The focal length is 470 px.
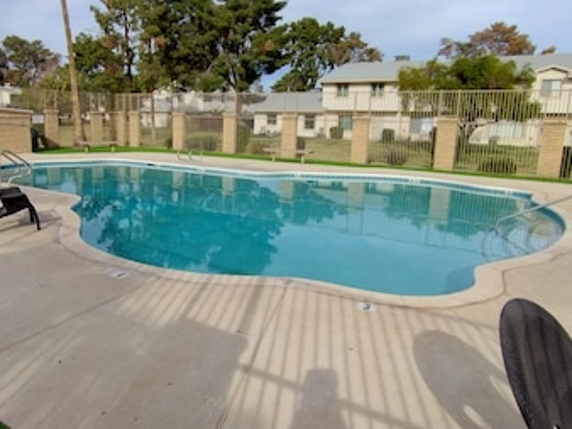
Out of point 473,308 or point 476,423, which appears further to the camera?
point 473,308

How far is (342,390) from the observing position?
3.22 m

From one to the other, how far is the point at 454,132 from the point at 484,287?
13013 mm

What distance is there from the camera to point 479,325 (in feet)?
14.5

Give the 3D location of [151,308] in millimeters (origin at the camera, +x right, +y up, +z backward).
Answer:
(-1277, -877, -4239)

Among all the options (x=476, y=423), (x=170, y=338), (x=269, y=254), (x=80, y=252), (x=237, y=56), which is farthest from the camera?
(x=237, y=56)

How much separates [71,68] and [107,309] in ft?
60.7

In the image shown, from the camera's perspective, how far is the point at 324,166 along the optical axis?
17.8 metres

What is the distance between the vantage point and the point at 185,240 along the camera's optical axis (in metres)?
8.62

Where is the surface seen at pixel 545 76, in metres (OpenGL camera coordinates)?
(15.97, 8.70, -32.00)

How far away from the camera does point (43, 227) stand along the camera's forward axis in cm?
701

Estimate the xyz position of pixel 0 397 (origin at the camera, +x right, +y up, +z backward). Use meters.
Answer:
(-1.84, -1.18, -2.78)

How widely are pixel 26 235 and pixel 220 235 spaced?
3632 mm

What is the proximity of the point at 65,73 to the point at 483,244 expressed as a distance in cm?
3962

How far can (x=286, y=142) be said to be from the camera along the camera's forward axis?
20306 mm

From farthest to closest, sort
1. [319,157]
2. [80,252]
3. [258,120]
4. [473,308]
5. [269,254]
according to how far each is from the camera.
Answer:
[258,120], [319,157], [269,254], [80,252], [473,308]

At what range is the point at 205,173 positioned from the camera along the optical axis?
16.3 m

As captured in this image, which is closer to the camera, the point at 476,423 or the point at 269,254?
the point at 476,423

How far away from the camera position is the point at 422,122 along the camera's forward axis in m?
19.3

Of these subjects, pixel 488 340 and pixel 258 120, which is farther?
pixel 258 120

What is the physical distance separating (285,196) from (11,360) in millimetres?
10089

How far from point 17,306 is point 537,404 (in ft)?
13.3

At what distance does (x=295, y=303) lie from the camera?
4.61 meters
